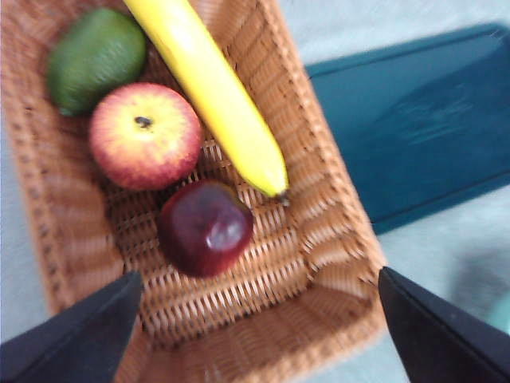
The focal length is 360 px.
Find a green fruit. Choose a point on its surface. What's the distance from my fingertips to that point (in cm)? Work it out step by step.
Where the fingertips would meet: at (263, 279), depth ≈ 12.3 cm
Green fruit: at (96, 58), depth ≈ 24.3 cm
Forward = object depth − fingertip depth = 24.3 − 12.3 = 12.0 cm
Right of the fingertips ≈ -11.1 cm
Down from the fingertips ≈ -11.9 cm
Distance = √(forward² + right² + down²) = √(12.0² + (-11.1)² + (-11.9)²) = 20.2 cm
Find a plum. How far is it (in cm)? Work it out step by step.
Location: (205, 228)
Edges: (170, 262), (237, 195)
Apparent size = √((237 − 170)² + (262 − 195)²) = 95 px
Real size ≈ 6.0 cm
Distance from the camera = focal length × real size ÷ apparent size = 360 × 6.0 ÷ 95 = 22.7 cm
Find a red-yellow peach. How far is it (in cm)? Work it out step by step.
Location: (145, 136)
Edges: (118, 88), (171, 184)
Apparent size = √((171 − 118)² + (184 − 88)²) = 110 px
Real size ≈ 6.7 cm
Distance from the camera = focal length × real size ÷ apparent size = 360 × 6.7 ÷ 110 = 21.9 cm
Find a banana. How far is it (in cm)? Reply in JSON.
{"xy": [211, 96], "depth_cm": 25.7}
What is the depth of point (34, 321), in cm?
25.4
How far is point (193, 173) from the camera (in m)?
0.28
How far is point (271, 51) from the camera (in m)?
0.28
